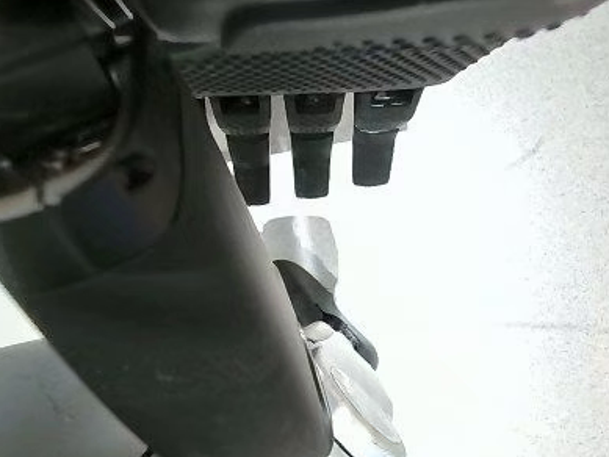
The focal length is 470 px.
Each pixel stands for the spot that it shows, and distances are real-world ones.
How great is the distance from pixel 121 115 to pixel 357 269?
23.41 inches

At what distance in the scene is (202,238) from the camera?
0.06m

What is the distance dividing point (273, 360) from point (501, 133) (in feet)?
2.10

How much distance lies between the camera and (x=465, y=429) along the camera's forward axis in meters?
0.61

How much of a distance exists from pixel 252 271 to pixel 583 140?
0.69 meters

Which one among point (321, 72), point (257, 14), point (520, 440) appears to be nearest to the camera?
point (257, 14)

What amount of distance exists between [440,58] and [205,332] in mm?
53

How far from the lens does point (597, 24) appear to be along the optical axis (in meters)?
0.67

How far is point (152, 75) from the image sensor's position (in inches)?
2.15

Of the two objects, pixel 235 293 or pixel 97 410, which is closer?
pixel 235 293

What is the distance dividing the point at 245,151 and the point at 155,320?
3.67 inches

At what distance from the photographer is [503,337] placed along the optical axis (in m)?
0.62

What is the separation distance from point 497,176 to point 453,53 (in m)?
0.61

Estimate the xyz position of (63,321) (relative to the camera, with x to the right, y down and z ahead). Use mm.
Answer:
(-31, 12, 58)

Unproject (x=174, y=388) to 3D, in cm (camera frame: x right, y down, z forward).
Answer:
(-2.0, 2.5, 7.1)

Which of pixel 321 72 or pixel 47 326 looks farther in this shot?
pixel 321 72

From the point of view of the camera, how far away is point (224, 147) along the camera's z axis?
15.7 centimetres

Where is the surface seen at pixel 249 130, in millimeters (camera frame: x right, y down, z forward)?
(-16, -28, 139)

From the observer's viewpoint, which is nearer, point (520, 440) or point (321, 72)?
point (321, 72)

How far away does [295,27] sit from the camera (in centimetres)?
6.0

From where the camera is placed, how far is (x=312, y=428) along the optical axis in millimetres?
99

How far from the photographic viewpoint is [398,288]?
63.0 cm

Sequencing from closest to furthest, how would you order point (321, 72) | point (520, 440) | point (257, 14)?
point (257, 14) < point (321, 72) < point (520, 440)
